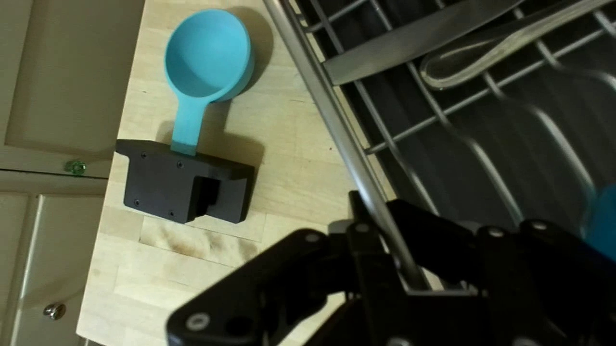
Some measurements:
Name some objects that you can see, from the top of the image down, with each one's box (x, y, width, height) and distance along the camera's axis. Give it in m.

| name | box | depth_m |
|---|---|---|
| metal knife | [323, 0, 201, 85] | 0.218 |
| metal knife | [420, 0, 193, 89] | 0.210 |
| white cabinet | [0, 0, 143, 177] | 0.627 |
| blue plastic object | [164, 9, 90, 147] | 0.281 |
| white cabinet | [0, 171, 106, 175] | 0.660 |

